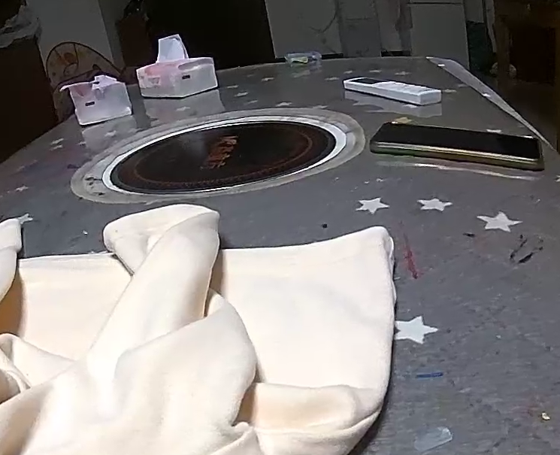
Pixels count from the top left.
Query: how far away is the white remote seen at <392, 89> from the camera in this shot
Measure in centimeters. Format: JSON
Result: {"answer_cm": 72.3}
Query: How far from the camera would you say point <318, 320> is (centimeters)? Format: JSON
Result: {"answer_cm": 26.9}
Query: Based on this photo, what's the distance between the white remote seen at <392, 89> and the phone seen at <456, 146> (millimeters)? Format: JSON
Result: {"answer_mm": 245}
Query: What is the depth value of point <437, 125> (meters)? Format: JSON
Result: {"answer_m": 0.608}
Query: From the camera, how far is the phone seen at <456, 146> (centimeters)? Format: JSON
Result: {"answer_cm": 50.2}
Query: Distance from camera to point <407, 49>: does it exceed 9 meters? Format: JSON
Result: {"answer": false}
